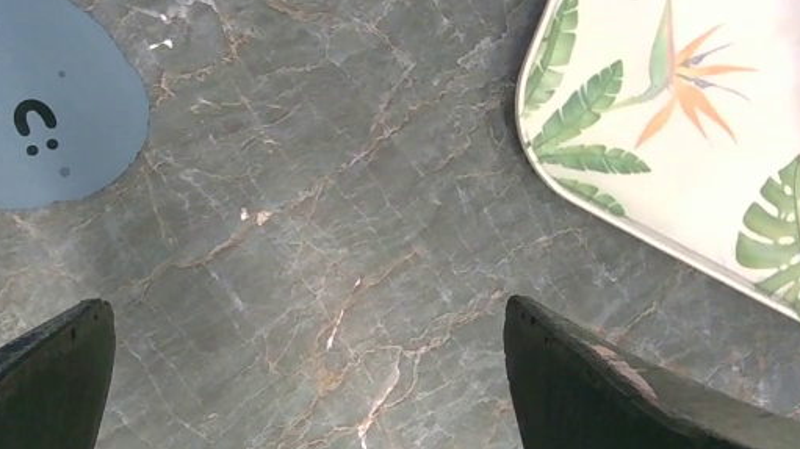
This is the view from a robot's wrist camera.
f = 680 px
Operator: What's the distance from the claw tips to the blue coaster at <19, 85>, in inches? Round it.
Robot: It measures 7 in.
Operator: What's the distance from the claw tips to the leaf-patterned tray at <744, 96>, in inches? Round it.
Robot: It measures 12 in.
